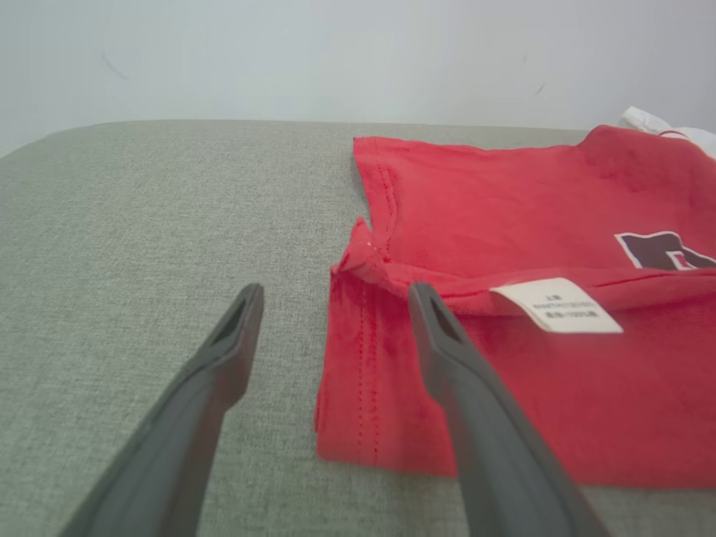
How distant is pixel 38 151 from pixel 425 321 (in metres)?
0.384

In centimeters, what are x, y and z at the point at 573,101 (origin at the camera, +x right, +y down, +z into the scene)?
(30.1, -23.2, 51.9)

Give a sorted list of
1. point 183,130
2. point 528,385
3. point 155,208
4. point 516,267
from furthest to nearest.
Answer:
point 183,130, point 155,208, point 516,267, point 528,385

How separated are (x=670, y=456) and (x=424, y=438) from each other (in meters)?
0.083

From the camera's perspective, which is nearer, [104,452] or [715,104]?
[104,452]

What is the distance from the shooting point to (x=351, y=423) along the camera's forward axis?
0.121 meters

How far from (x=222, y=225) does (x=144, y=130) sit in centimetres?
20.6

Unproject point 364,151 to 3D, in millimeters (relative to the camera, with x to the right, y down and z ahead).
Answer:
(5, -82, 258)

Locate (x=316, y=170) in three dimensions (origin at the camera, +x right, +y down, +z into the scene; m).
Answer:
(-0.029, -0.069, 0.254)

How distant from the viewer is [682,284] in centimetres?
15.9

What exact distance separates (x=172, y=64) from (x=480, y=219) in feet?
1.567

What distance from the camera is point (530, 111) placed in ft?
1.725

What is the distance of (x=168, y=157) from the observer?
26.8cm

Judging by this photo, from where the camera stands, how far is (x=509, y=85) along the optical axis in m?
0.506

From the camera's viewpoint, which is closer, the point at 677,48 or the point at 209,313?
the point at 209,313

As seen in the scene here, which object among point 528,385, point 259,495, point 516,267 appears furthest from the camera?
point 516,267

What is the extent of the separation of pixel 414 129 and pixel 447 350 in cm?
29.4

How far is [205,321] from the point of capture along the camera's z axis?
0.492ft

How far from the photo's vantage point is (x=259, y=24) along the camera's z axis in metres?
0.451

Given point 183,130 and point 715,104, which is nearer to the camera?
point 183,130

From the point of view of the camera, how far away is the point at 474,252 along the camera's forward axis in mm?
190

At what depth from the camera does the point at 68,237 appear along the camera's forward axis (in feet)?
0.622

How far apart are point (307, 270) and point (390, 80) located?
0.419 metres
